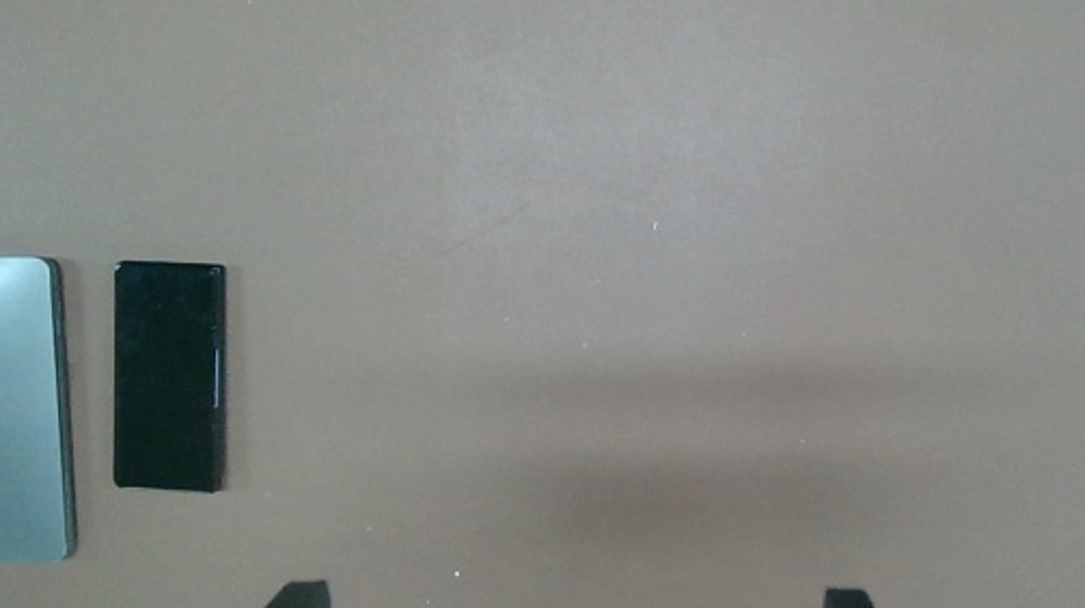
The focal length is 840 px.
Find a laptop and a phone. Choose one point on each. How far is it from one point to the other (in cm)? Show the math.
Laptop: pixel (1, 406), depth ≈ 56.8 cm
Phone: pixel (171, 371), depth ≈ 56.7 cm
Difference across the image ≈ 12.2 cm
Depth difference = 56.8 - 56.7 = 0.1 cm
Straight-line distance = √(difference across the image² + depth difference²) = √(12.2² + 0.1²) = 12.2 cm
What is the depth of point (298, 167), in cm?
56.1
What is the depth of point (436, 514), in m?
0.58
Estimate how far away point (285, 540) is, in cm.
58.1
